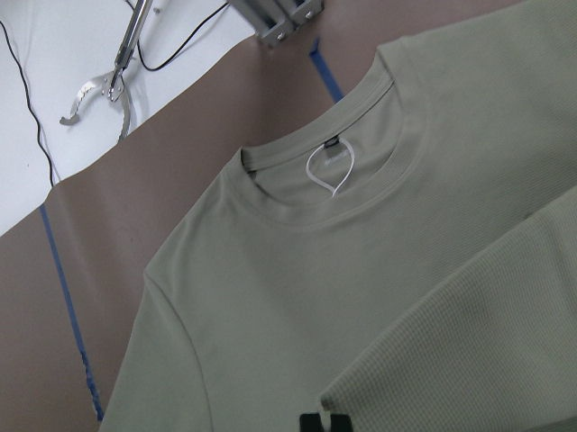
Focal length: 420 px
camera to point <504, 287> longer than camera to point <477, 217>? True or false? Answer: false
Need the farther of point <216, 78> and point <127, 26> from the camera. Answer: As for point <216, 78> and point <127, 26>, the farther away is point <127, 26>.
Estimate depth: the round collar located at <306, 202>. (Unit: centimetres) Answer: The photo places the round collar located at <306, 202> at a depth of 38.3 cm.
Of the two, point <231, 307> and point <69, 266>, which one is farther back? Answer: Between point <69, 266> and point <231, 307>, the one that lies farther from the camera is point <69, 266>.
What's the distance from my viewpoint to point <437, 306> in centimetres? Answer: From where the picture was taken, point <437, 306> is about 19.8 cm away.
